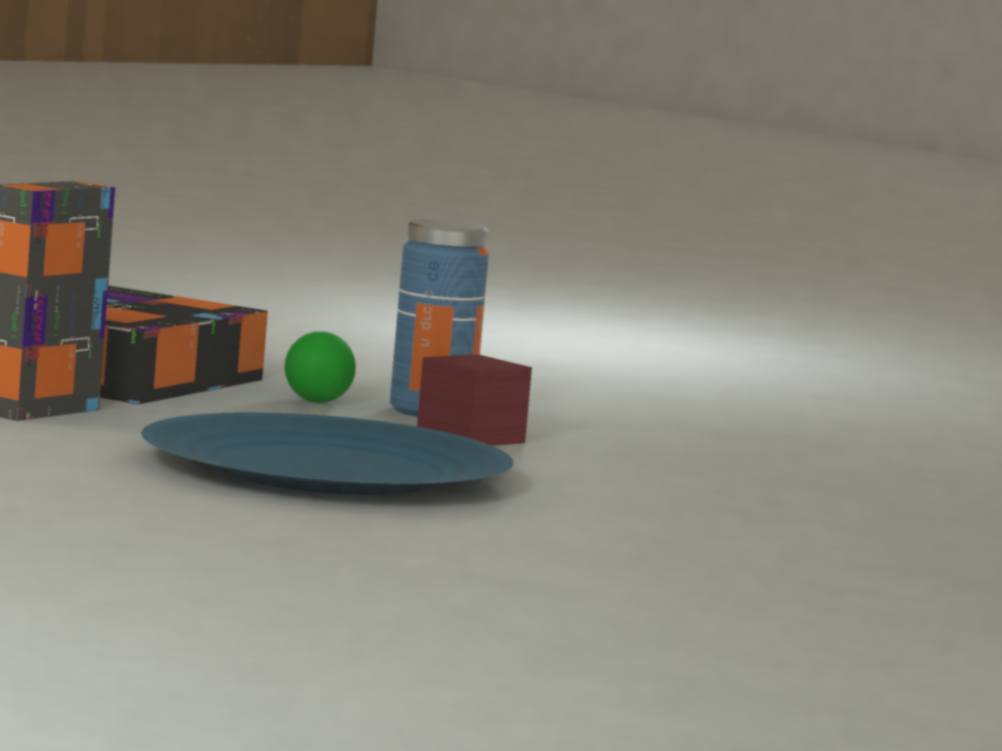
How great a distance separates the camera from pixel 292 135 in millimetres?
5185

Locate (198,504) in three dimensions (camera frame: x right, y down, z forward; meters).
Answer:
(-0.202, 0.086, 2.403)

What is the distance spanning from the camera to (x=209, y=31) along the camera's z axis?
253.78 inches

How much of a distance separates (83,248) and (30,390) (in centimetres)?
11.4

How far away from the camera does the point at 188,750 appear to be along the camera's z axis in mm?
1777

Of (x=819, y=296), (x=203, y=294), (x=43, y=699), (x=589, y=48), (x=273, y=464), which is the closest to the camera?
(x=43, y=699)

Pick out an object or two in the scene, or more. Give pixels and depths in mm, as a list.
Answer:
- box (53, 296): 2666 mm
- jar (437, 301): 2811 mm

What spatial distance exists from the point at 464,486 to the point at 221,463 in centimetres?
17.2

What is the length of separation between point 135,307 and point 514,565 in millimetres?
684

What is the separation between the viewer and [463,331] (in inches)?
111.05

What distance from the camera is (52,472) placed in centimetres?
246.7

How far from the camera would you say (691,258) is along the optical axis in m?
4.089

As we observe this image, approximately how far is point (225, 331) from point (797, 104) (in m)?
3.352

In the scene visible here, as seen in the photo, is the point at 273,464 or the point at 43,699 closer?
the point at 43,699

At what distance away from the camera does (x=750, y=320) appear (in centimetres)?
359.8

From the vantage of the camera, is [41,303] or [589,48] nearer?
[41,303]

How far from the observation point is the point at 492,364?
9.001 feet

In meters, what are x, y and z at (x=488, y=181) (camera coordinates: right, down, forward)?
(-0.016, -0.257, 4.771)
